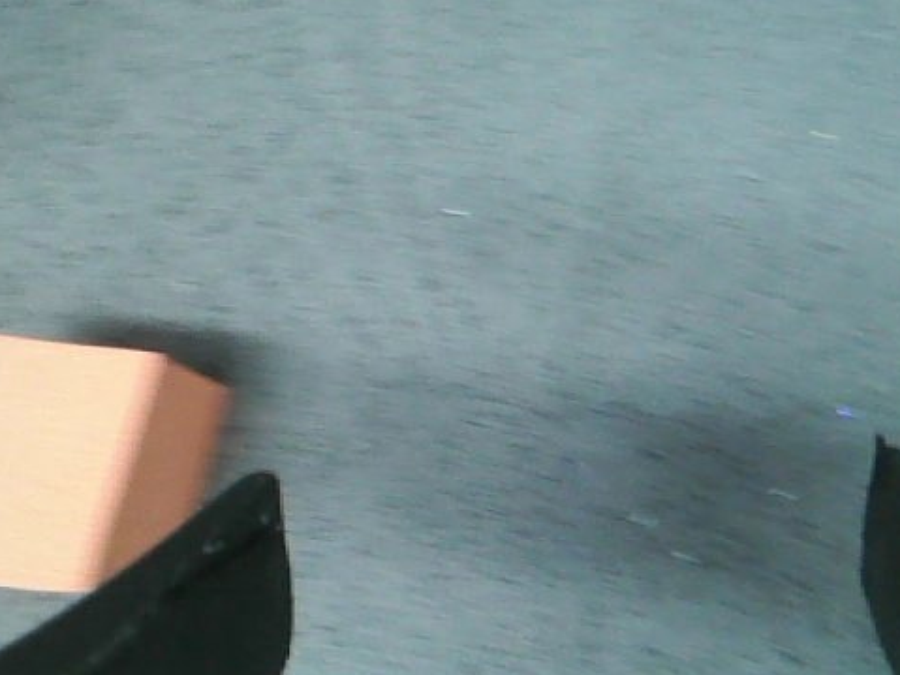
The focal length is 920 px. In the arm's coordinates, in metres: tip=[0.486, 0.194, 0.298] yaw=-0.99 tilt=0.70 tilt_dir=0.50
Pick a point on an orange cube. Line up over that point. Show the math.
Orange cube: at (91, 440)
Going straight down, the gripper lands at: (544, 578)
Error right in the picture ≈ -0.112 m
Error up in the picture ≈ 0.032 m
Picture right, in the arm's axes = (cos(yaw), sin(yaw)) = (cos(-0.99), sin(-0.99)) = (0.549, -0.836)
Picture up, in the arm's axes = (-sin(yaw), cos(yaw)) = (0.836, 0.549)
Move = error right × picture right + error up × picture up = -0.112 × (0.549, -0.836) + 0.032 × (0.836, 0.549) = (-0.035, 0.111) m
Target = tip + move = (0.486, 0.194) + (-0.035, 0.111) = (0.451, 0.305) m
Distance to move = √((-0.035)² + 0.111²) = 0.116 m
Already lined up (within 0.02 m)? 0.116 ≥ 0.02, so no
